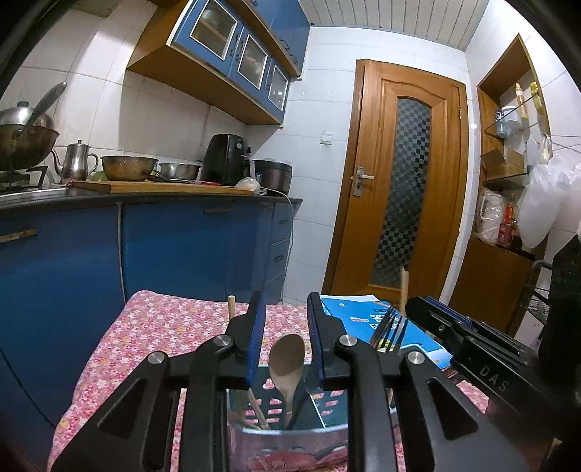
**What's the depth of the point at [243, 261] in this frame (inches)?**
The point at [243, 261] sits about 38.3 in away.

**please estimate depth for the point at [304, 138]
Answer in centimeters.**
143.1 cm.

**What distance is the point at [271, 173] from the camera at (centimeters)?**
Estimated at 128.3 cm.

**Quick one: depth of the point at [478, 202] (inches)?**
Estimated at 38.9 in.

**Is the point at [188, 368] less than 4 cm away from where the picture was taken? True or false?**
False

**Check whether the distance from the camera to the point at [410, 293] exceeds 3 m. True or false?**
False

